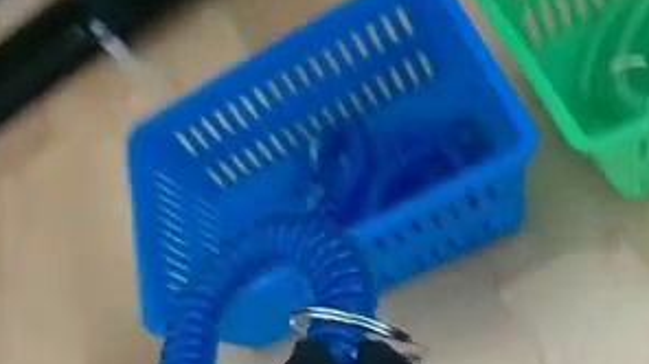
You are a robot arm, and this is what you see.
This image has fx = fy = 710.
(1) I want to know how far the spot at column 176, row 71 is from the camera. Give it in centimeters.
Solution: 43.6 cm
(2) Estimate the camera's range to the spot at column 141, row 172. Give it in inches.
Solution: 12.1 in
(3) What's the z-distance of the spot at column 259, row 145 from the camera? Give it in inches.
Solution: 13.3 in
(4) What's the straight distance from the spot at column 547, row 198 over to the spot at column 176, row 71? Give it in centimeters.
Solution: 24.6 cm
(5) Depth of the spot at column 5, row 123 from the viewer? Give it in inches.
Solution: 19.4 in
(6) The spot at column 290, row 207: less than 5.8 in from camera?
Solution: no
